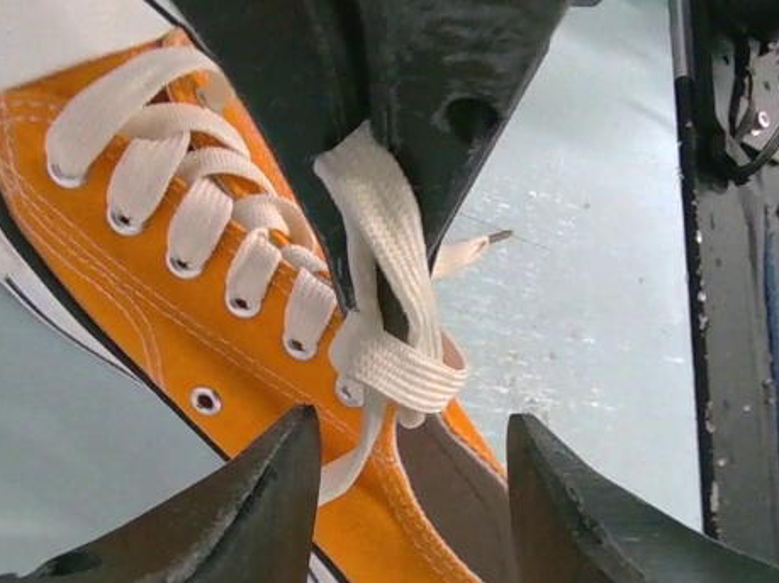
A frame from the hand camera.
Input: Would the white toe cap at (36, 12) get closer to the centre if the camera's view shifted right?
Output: no
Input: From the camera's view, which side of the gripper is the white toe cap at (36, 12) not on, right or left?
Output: right
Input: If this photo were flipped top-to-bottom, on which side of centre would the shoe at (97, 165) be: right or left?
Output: left
